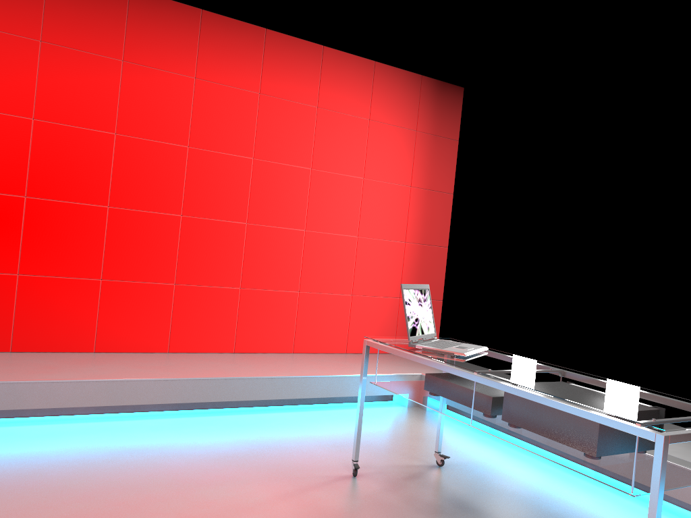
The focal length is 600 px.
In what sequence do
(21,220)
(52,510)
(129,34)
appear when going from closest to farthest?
(52,510) < (21,220) < (129,34)

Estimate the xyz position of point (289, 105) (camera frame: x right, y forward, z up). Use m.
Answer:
(-0.44, 4.71, 1.21)

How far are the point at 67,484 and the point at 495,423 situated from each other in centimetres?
180

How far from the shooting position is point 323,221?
193 inches

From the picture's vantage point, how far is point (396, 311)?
5.33m

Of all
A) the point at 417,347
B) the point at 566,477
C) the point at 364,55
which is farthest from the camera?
the point at 364,55

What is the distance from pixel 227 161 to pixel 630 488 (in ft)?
11.5

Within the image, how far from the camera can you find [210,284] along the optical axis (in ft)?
14.7

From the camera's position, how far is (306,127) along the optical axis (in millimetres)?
4789

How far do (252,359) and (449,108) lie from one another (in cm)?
291

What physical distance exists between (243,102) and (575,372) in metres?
3.14

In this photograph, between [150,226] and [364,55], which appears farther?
[364,55]

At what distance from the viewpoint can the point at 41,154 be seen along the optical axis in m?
3.85

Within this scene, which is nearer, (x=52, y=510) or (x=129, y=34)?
(x=52, y=510)

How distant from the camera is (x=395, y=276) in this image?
5304 millimetres

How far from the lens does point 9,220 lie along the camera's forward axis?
12.4 ft

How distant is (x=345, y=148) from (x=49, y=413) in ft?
9.58

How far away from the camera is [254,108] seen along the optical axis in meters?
4.56

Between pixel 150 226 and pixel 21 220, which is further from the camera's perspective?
pixel 150 226

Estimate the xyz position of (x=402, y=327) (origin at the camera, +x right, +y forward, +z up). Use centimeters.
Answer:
(51, 537, -62)

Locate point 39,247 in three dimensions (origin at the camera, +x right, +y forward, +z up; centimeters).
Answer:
(-198, 388, 8)

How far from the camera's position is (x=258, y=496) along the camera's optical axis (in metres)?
2.60

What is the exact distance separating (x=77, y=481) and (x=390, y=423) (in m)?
2.02
